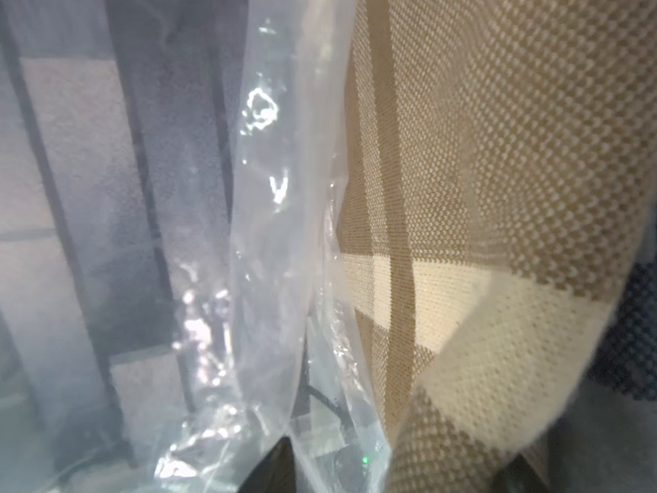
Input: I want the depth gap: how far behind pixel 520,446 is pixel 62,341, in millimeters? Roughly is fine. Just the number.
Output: 446
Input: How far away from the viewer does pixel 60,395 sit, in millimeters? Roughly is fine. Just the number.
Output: 558
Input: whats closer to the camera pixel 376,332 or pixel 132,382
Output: pixel 376,332
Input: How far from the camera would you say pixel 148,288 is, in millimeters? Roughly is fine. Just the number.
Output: 535
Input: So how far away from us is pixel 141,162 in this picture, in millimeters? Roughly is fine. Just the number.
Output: 476
